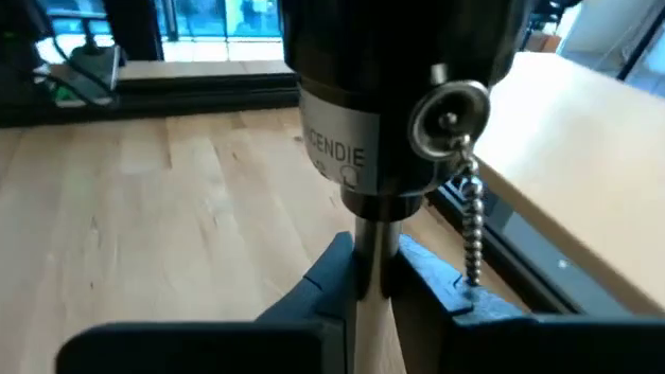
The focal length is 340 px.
the spot at pixel (72, 266) vs the spot at pixel (385, 225) farther:
The spot at pixel (72, 266).
closer to camera (the spot at pixel (414, 292) vs the spot at pixel (560, 268)):
The spot at pixel (414, 292).
closest between the spot at pixel (644, 145) and the spot at pixel (524, 225):
The spot at pixel (524, 225).
3D dist the spot at pixel (72, 266) to the spot at pixel (414, 292):
10.5 inches.
